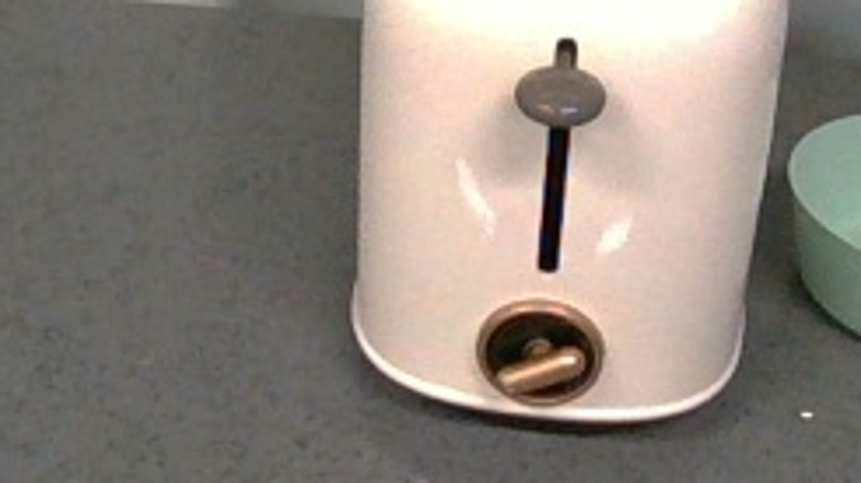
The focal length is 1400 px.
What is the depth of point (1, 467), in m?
0.45
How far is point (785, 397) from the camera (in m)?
0.49
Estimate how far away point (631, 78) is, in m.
0.38
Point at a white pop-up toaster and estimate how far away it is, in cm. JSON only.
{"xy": [568, 75], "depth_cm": 36.8}
